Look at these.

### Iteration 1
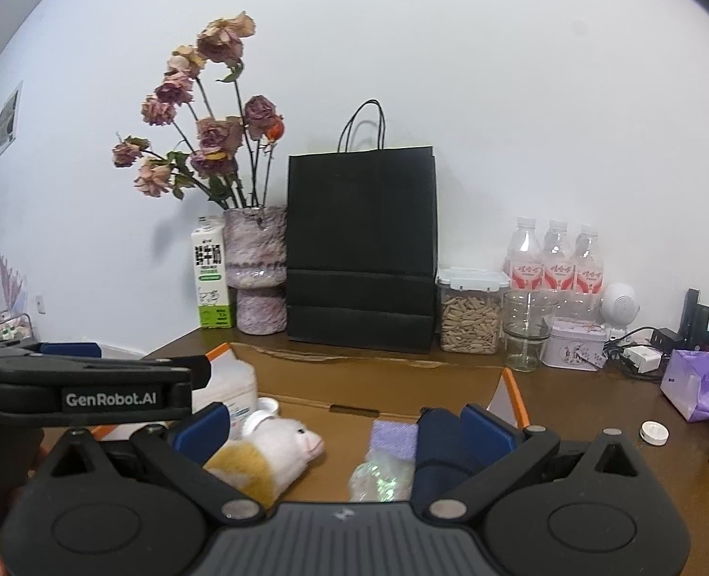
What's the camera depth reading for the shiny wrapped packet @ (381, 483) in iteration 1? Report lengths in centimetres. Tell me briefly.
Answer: Looks like 20.8 cm.
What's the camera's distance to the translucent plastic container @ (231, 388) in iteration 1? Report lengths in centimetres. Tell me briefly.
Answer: 29.7 cm, roughly.

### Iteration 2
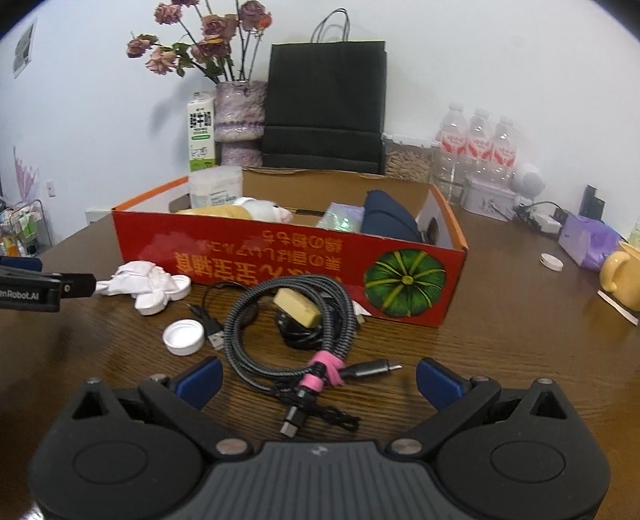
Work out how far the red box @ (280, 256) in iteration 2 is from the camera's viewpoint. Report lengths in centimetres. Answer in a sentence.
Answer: It's 22.1 cm away.
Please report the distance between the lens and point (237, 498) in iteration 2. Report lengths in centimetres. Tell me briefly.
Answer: Depth: 4.0 cm.

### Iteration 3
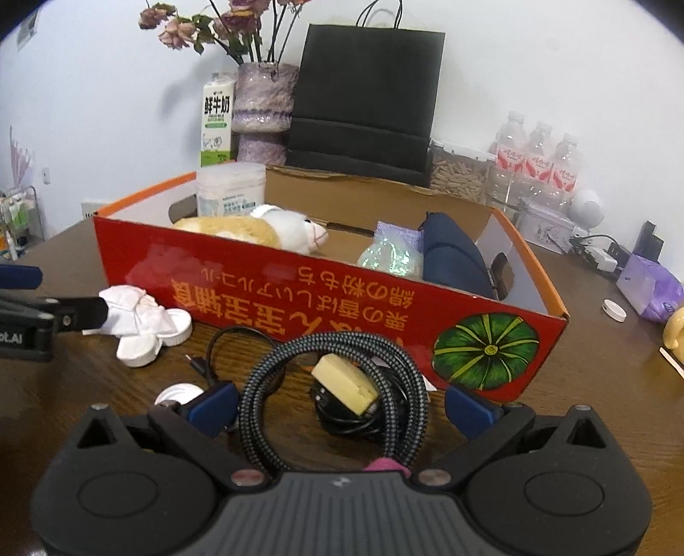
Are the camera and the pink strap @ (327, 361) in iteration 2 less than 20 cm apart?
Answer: Yes.
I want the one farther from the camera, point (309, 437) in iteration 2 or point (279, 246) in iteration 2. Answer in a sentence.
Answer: Point (279, 246) in iteration 2 lies farther out.
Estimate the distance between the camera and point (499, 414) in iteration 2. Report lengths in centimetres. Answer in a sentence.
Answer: It's roughly 7.6 cm from the lens.
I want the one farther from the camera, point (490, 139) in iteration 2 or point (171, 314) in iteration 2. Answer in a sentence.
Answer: Point (490, 139) in iteration 2 sits farther back.
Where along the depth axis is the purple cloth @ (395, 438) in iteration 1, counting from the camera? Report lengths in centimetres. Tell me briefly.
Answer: Depth: 28.4 cm.
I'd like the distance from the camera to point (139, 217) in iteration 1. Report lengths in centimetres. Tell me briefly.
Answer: Roughly 83.1 cm from the viewpoint.
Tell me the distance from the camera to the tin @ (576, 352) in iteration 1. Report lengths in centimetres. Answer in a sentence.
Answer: I'd estimate 46.8 cm.
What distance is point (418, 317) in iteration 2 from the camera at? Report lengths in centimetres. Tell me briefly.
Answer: Looks like 22.2 cm.
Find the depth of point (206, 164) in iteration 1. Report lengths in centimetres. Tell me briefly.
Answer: Around 50.9 cm.
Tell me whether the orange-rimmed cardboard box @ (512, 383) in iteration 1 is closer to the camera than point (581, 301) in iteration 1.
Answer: Yes.
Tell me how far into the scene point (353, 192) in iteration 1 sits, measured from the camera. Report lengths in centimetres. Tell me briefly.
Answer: Somewhere near 55.5 cm.
